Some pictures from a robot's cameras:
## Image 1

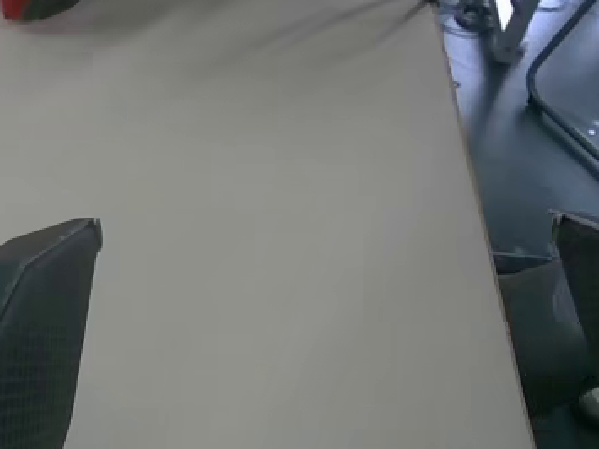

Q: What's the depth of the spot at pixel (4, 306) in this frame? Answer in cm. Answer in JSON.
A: {"result_cm": 6.7}
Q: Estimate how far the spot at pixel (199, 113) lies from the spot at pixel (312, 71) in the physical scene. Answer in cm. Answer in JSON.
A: {"result_cm": 6.9}
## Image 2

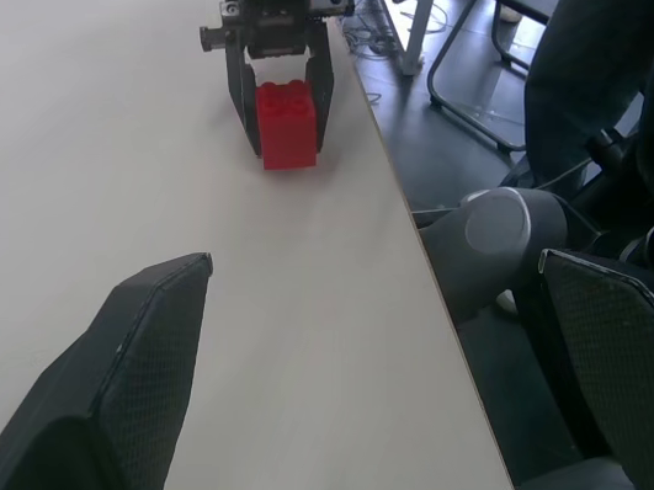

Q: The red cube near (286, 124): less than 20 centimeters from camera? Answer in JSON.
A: {"result": false}
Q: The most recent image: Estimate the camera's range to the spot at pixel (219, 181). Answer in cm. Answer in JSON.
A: {"result_cm": 26.5}
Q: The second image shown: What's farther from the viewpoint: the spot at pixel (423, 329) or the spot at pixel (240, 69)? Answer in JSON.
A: {"result": "spot at pixel (240, 69)"}
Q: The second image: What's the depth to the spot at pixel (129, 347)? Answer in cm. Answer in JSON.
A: {"result_cm": 6.4}
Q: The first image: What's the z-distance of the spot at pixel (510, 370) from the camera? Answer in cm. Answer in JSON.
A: {"result_cm": 26.4}
